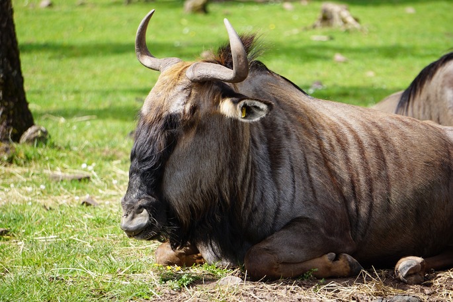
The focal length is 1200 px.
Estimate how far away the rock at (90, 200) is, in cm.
1392.2
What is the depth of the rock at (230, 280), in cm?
923.4
